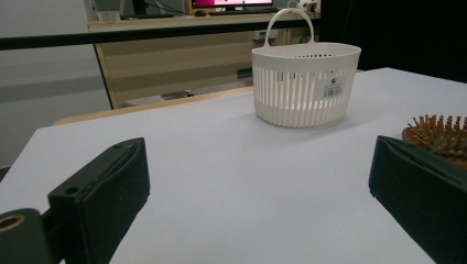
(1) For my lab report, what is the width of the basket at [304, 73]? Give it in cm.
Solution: 14.2 cm
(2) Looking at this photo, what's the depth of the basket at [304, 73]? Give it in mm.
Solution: 303 mm
